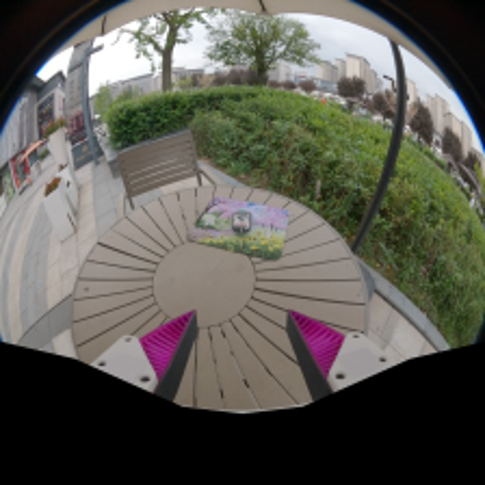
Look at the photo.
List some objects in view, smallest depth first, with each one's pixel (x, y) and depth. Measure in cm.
floral placemat: [256, 230], 54.4 cm
brown slatted chair: [146, 165], 97.1 cm

